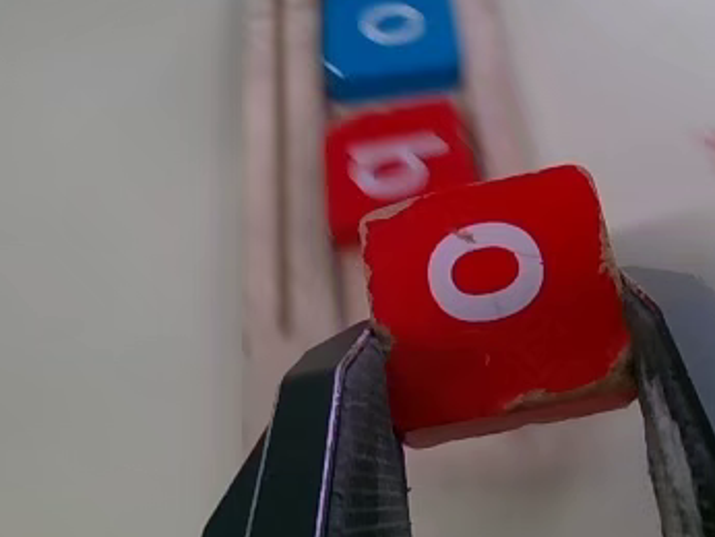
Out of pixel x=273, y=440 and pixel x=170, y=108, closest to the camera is pixel x=273, y=440.
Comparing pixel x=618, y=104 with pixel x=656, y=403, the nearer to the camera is pixel x=656, y=403.
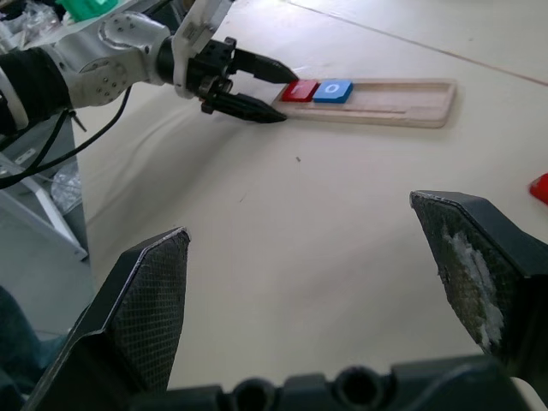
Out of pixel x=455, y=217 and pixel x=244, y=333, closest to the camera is pixel x=455, y=217.
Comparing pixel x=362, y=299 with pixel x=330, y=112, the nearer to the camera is pixel x=362, y=299.
